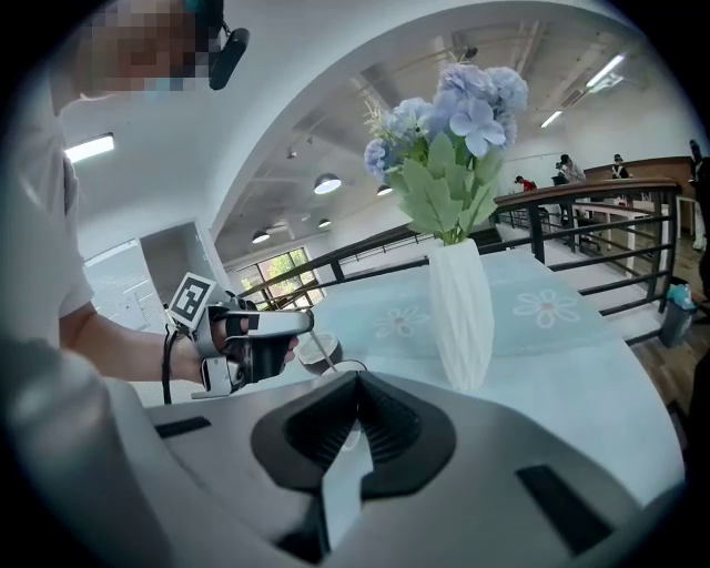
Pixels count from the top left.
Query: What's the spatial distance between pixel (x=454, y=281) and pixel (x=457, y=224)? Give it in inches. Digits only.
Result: 2.2
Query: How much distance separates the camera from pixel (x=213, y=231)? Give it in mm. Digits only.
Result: 2302
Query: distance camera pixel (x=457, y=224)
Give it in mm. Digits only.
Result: 134
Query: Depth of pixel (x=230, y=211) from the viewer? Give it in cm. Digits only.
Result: 201.3
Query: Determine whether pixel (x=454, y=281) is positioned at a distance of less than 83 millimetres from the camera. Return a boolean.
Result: false
